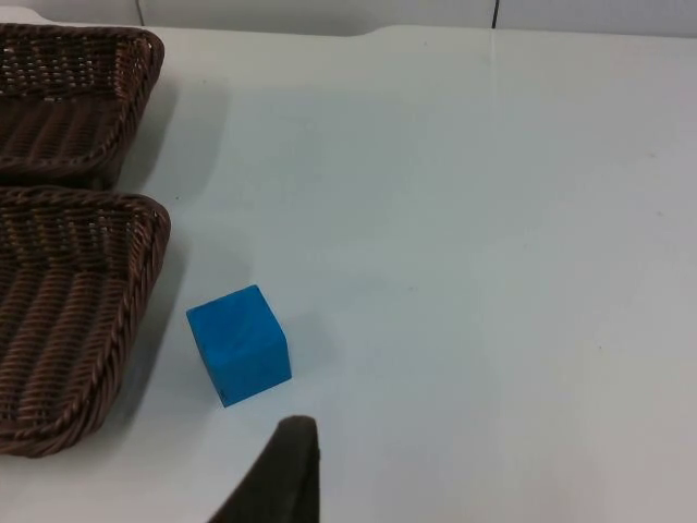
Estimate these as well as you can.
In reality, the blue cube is 5.1 centimeters wide.
